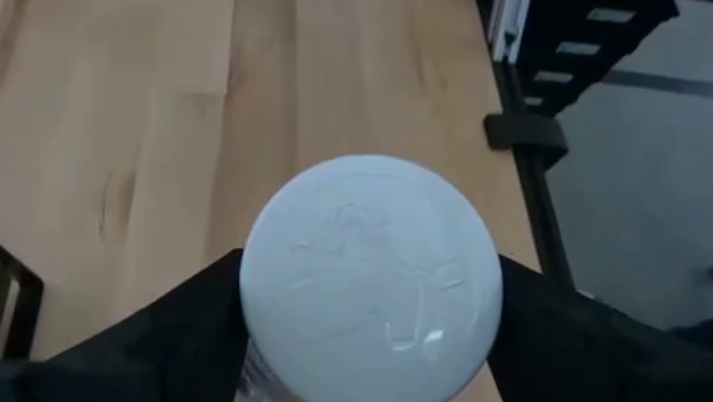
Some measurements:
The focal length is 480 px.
the point at [198, 58] depth (from camera) (mm) = 308
depth reading for the point at [427, 27] (mm) = 373
nearer of the point at [616, 393] and the point at [452, 228] = point at [616, 393]
depth margin the point at [349, 53] over the point at [222, 277] (mm) = 255
range to the point at [641, 342] (mm) = 69
